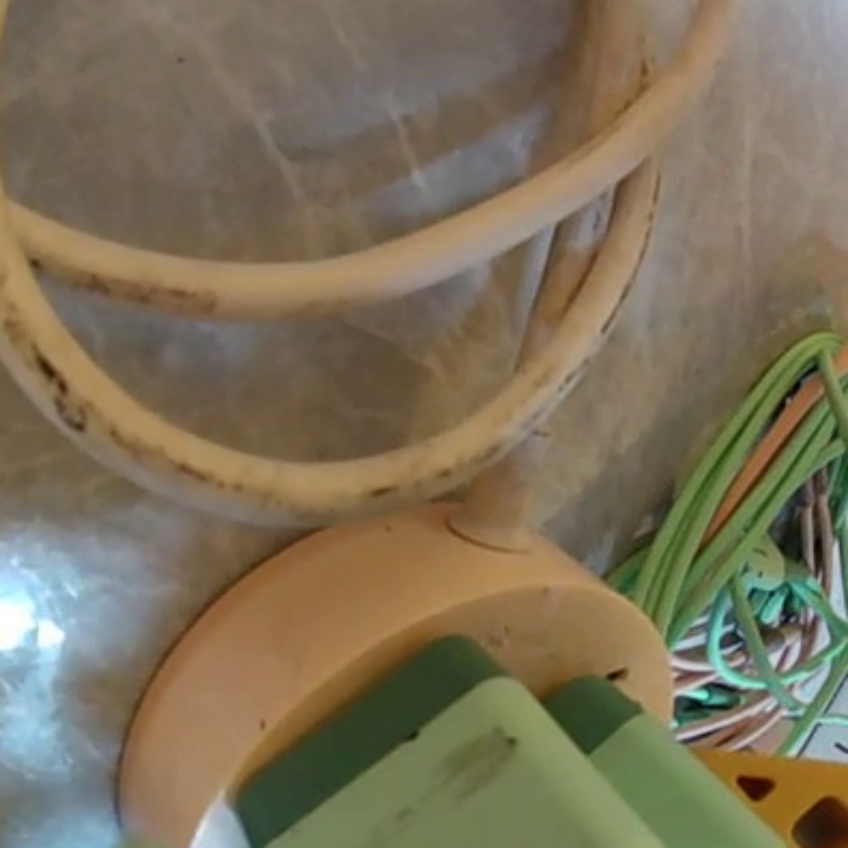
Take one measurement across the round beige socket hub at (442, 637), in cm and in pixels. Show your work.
Actual size ≈ 7.5 cm
Edges: (131, 724), (611, 591)
Apparent size = √((611 − 131)² + (724 − 591)²) = 498 px
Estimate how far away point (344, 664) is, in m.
0.115
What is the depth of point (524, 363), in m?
0.136
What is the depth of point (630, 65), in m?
0.124
